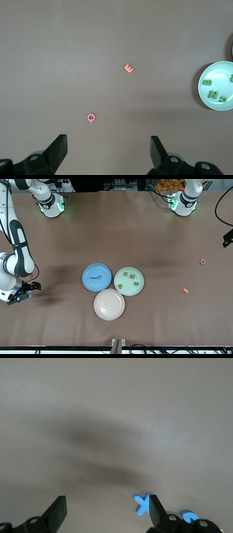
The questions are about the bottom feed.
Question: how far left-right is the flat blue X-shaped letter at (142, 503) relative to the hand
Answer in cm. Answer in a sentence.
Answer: The side-to-side move that centers the gripper on the flat blue X-shaped letter at (142, 503) is 4.9 centimeters right.

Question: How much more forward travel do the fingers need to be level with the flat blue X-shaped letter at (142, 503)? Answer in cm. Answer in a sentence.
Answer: Measured along the approach axis, the fingertips are short of the flat blue X-shaped letter at (142, 503) by 4.4 centimeters.

